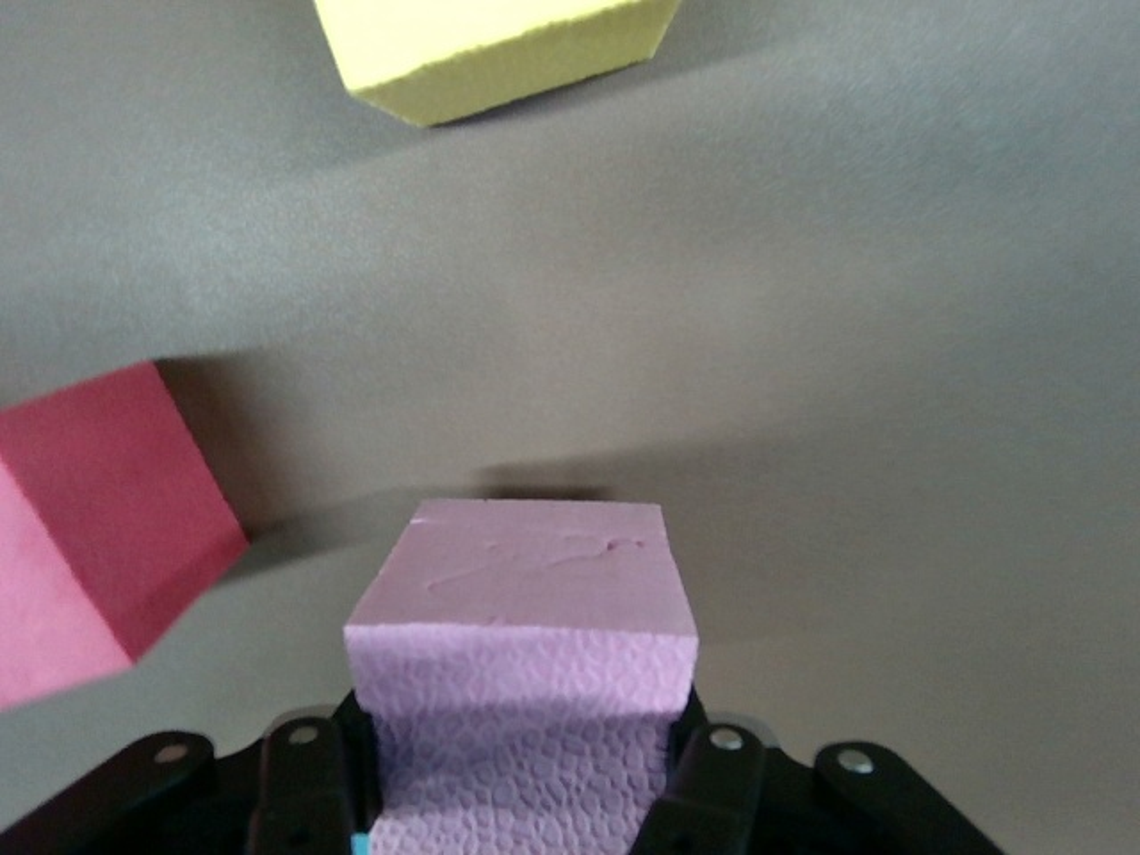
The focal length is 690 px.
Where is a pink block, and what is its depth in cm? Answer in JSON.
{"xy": [120, 526], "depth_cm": 16.0}
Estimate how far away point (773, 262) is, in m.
0.180
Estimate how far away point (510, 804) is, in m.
0.124
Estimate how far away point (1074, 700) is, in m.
0.221
